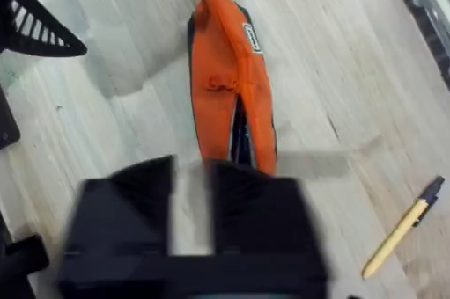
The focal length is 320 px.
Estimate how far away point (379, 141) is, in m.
0.388
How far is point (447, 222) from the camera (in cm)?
37.7
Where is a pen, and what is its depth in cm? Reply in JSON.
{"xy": [402, 227], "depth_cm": 37.5}
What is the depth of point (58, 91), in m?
0.442
